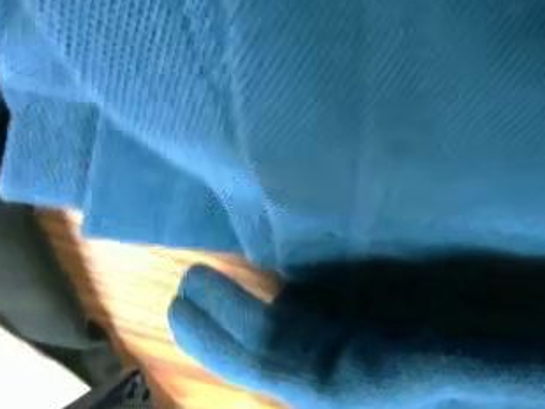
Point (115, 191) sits 0.14 metres from the camera.
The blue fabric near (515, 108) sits 0.10 metres from the camera.
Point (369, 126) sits 0.11 metres from the camera.
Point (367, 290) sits 0.15 metres from the camera.
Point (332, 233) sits 0.13 metres from the camera.
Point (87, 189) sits 0.14 metres from the camera.
